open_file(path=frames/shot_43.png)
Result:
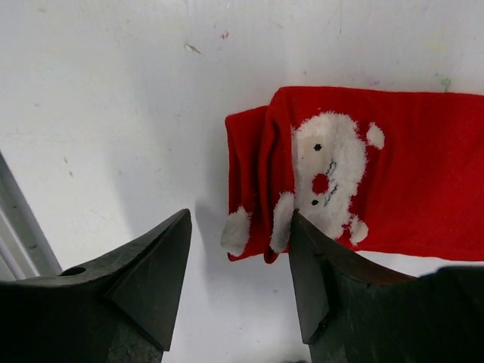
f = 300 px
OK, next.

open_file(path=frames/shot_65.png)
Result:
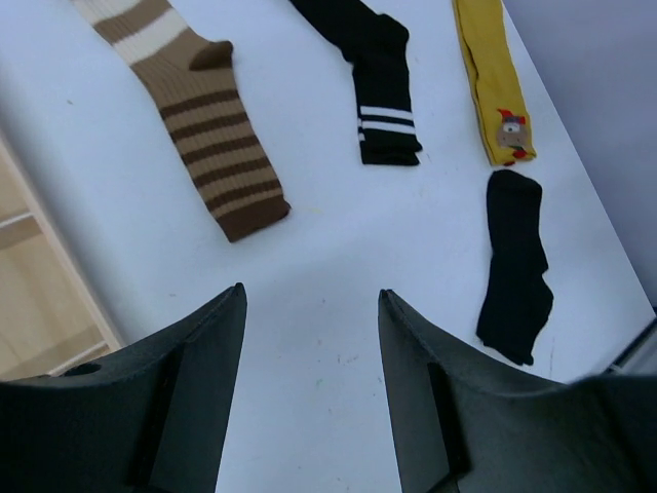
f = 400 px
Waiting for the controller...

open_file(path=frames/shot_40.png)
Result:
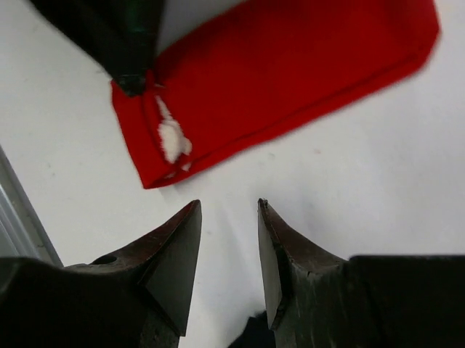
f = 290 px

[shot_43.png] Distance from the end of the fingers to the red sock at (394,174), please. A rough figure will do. 76 mm.
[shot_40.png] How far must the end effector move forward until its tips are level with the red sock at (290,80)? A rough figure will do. 85 mm.
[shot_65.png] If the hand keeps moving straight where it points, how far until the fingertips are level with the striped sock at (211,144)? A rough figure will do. 244 mm.
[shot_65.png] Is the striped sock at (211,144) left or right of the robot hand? Left.
